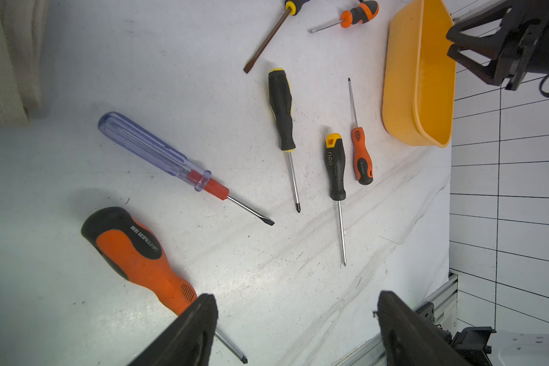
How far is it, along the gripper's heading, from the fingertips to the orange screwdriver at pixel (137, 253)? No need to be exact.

0.05 meters

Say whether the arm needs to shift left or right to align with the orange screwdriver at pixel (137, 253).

Left

